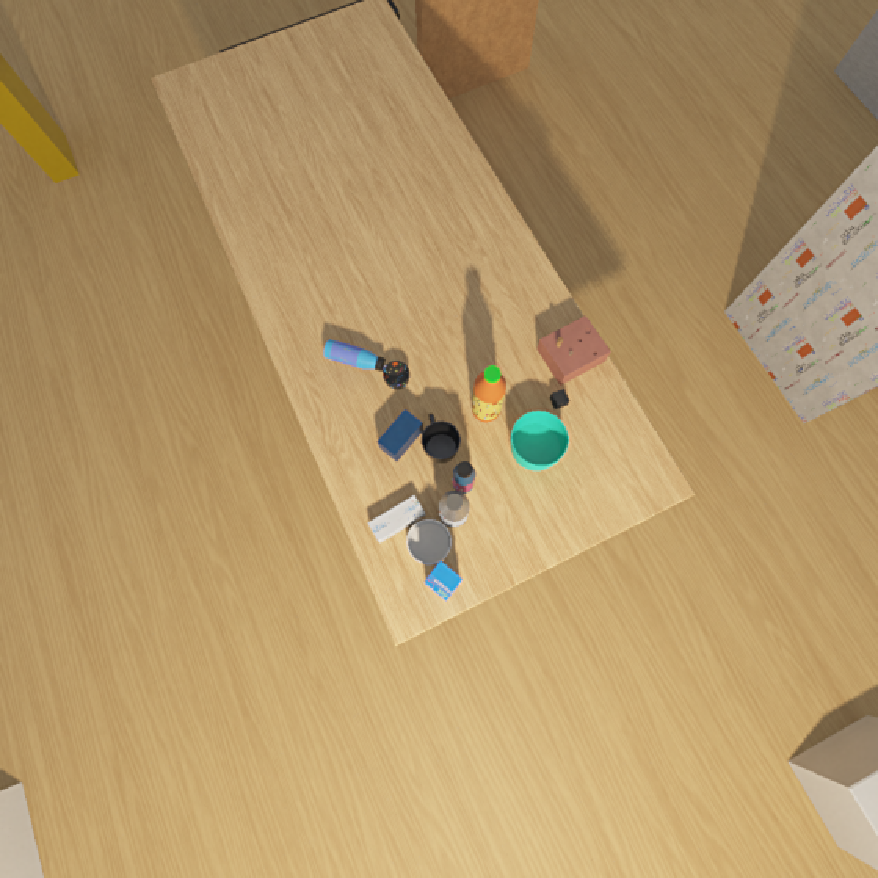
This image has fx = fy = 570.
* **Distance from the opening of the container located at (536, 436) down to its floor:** 6 cm
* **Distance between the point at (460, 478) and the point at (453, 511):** 6 cm
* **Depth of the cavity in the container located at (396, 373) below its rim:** 2 cm
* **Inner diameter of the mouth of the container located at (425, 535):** 8 cm
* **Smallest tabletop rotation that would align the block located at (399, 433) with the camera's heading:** 42 degrees
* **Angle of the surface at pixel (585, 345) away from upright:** 90 degrees
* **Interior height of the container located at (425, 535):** 3 cm
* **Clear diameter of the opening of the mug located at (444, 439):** 7 cm
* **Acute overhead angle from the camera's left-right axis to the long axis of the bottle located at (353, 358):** 18 degrees
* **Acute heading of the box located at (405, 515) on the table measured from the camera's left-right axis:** 31 degrees
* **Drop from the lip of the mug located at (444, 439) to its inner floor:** 6 cm
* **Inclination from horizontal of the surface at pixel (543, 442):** 0 degrees
